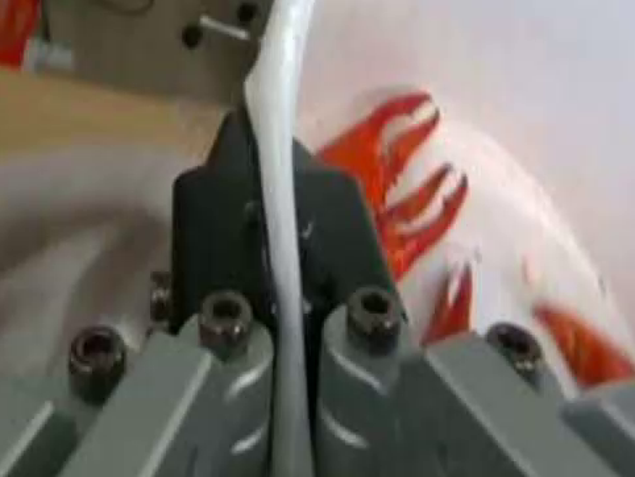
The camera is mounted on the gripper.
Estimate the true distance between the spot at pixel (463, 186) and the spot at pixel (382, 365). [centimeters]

Around 13.5cm, point to point.

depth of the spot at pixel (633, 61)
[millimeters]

222mm.

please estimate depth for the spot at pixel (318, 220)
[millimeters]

Approximately 121mm.

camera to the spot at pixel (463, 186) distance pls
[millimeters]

Approximately 226mm.

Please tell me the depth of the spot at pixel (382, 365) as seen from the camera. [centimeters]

Approximately 9.9cm.

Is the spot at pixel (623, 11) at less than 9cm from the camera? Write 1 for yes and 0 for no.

0

